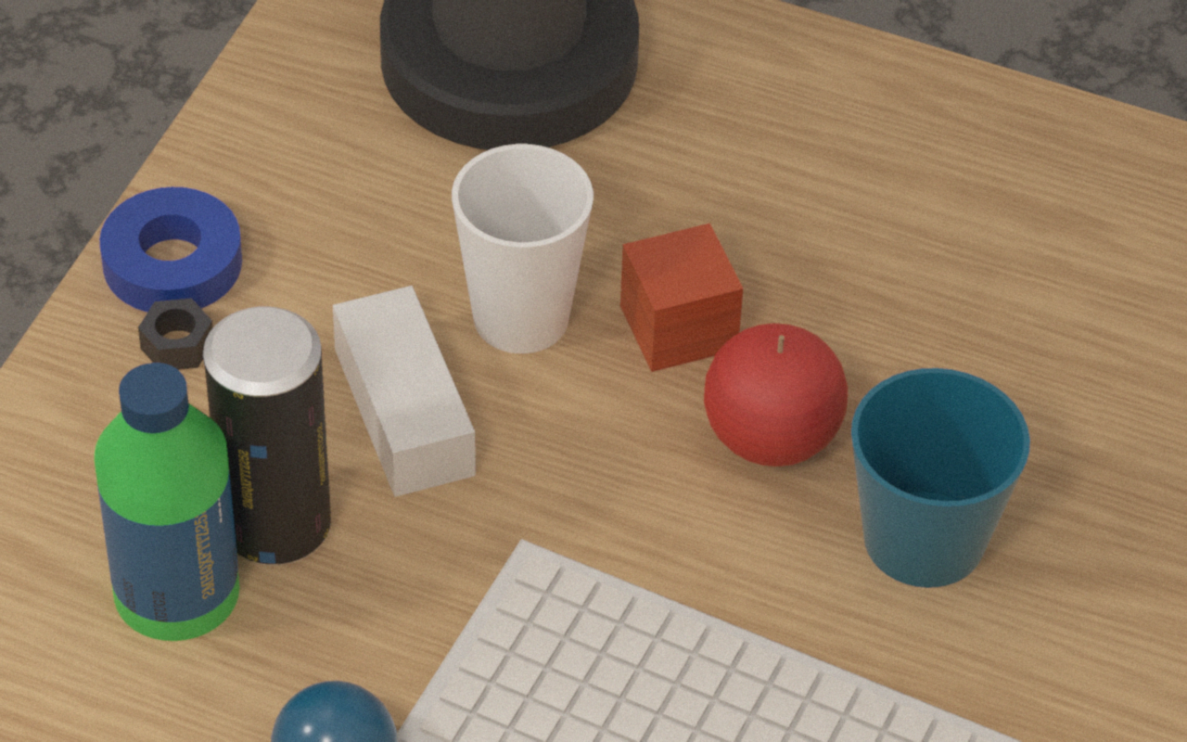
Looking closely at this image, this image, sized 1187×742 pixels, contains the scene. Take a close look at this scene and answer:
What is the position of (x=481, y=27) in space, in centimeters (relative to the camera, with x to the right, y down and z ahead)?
(-5.8, -17.9, 176.4)

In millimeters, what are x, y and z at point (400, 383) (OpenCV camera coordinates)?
(-94, 6, 1643)

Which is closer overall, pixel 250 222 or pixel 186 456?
pixel 186 456

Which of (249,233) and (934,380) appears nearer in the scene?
(934,380)

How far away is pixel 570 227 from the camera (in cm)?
163.6

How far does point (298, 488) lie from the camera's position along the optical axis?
5.150ft

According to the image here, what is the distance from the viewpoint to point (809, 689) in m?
1.553

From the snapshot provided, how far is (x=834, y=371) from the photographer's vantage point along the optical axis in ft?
5.344

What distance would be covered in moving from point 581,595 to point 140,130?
3.819ft

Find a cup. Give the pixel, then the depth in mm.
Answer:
(521, 274), 1646 mm

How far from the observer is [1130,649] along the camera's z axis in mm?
1593

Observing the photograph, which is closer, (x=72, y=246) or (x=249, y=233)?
(x=249, y=233)

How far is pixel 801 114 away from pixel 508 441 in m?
0.276

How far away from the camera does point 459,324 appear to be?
5.626 feet

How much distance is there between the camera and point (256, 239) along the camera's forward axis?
1.749 m

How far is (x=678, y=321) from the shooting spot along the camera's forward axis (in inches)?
65.91

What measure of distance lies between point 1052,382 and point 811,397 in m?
0.151

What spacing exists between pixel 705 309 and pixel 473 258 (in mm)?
118
